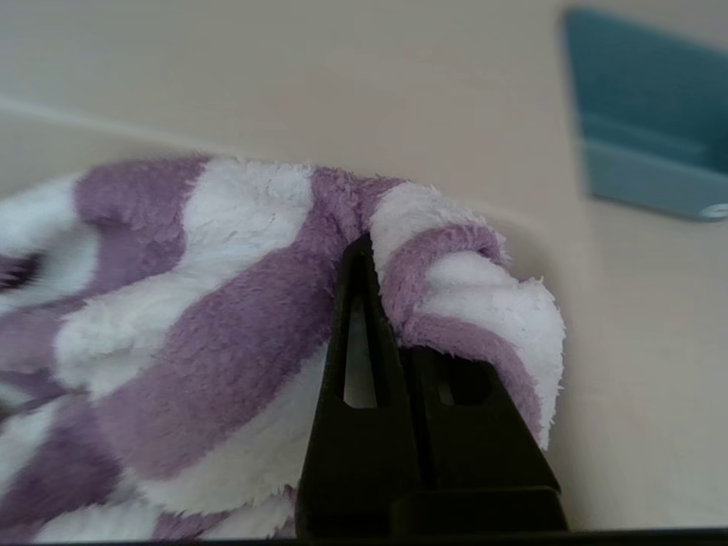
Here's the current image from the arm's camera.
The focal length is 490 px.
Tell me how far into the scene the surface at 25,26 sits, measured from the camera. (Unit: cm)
Roughly 14.4 cm

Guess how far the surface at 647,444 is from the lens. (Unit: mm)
Roughly 204 mm

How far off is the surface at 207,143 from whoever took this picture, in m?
Roughly 0.144 m

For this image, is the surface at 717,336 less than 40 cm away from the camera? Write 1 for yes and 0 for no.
1

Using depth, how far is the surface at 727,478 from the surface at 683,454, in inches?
Roughly 0.8 in

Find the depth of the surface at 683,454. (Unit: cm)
Roughly 20.6 cm

